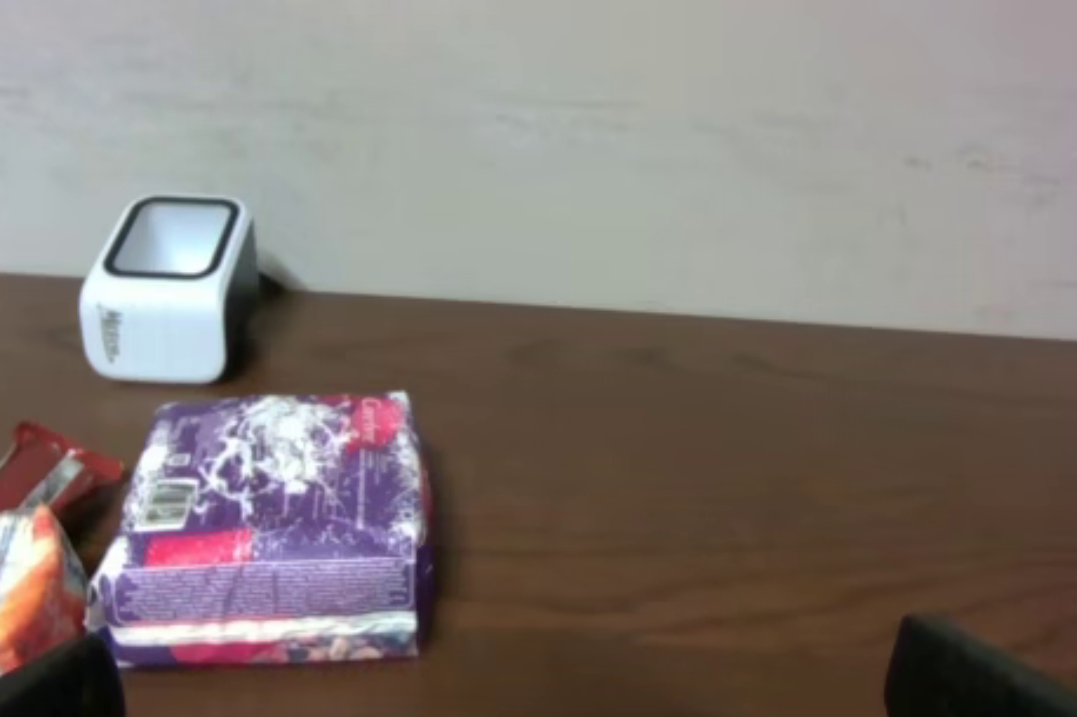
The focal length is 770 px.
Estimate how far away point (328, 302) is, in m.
0.598
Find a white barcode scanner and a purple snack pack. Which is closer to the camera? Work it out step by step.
White barcode scanner: at (170, 285), depth ≈ 45.4 cm
Purple snack pack: at (269, 563), depth ≈ 27.0 cm
Comparison: 27.0 < 45.4
Closer to the camera: purple snack pack
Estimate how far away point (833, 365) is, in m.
0.541
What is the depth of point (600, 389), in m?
0.498
